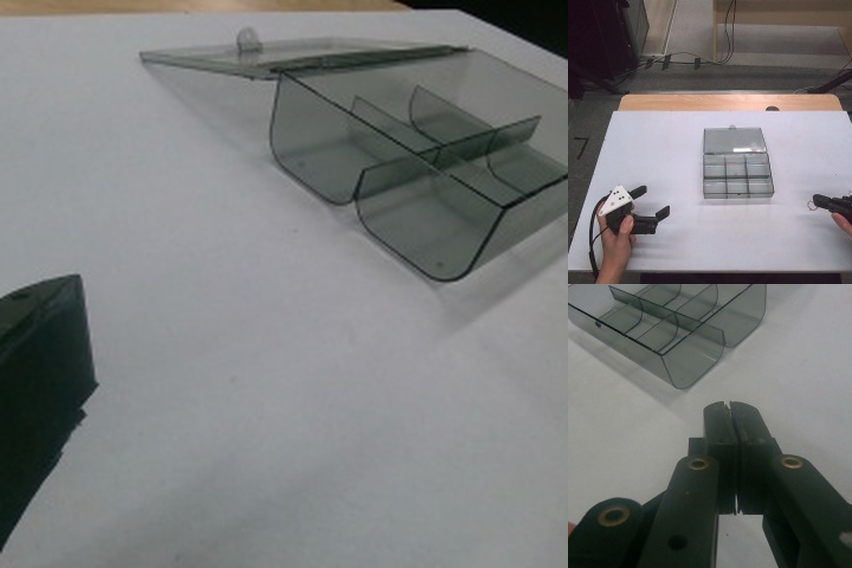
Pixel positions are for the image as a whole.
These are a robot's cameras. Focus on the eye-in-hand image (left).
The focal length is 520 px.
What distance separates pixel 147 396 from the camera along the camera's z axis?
5.82 inches

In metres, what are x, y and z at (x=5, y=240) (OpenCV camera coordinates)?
(-0.099, -0.016, 0.183)

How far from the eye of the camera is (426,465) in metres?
0.15

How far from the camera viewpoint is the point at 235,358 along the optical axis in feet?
0.54

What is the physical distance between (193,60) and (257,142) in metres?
0.10

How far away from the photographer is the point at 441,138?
32.8 cm

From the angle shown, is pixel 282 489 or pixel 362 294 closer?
pixel 282 489

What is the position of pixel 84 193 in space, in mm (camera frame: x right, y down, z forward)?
(-83, -38, 213)

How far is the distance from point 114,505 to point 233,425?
0.04 meters

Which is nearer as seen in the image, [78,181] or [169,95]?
[78,181]

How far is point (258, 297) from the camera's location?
18.8 cm

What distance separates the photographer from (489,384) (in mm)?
180

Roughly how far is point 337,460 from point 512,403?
0.07 metres

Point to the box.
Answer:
[448,166]

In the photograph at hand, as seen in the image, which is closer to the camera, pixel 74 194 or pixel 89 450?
pixel 89 450

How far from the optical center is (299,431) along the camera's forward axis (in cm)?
15.0

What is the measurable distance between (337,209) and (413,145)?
3.87 inches

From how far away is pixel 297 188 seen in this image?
9.90 inches
